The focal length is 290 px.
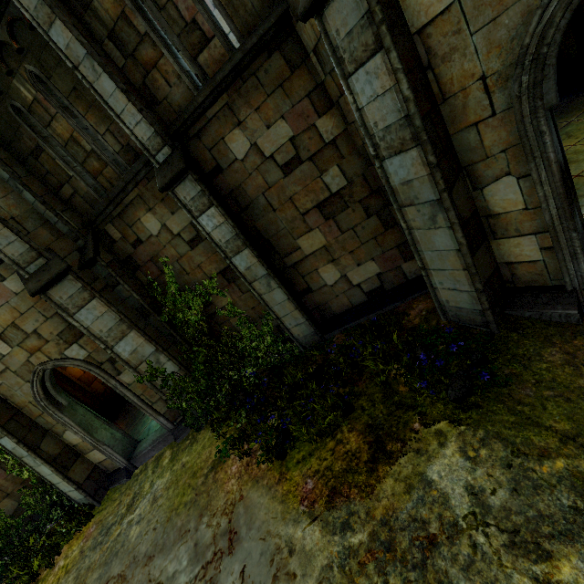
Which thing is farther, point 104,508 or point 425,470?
point 104,508

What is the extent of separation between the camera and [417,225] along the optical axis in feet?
15.2

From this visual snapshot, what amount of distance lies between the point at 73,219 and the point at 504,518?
9974 millimetres

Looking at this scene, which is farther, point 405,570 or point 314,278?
point 314,278

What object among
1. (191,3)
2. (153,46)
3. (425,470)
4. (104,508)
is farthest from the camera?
(104,508)

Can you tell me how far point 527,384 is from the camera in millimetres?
3971

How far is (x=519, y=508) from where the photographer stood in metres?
3.10

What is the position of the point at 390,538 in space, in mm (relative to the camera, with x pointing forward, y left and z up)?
(3574, -1201, -3021)

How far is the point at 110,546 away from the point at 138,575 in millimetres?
1891

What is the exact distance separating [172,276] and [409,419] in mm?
6473

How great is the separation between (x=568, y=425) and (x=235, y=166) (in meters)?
6.80

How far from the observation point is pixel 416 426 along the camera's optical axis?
173 inches

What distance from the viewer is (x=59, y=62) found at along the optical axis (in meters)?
5.80

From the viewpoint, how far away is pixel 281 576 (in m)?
4.02

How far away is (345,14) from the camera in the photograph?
11.4ft

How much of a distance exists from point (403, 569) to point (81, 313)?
7.96 m

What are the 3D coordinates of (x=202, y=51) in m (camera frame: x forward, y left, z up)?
(5.39, 1.66, 4.44)

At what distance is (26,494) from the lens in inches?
363

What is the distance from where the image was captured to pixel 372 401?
17.1 ft

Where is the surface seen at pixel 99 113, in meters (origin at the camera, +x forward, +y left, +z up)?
(6.22, 4.09, 3.80)

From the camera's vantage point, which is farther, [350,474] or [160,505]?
[160,505]

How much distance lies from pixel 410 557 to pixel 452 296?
3.69 metres

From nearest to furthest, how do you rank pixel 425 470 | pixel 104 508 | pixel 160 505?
pixel 425 470
pixel 160 505
pixel 104 508
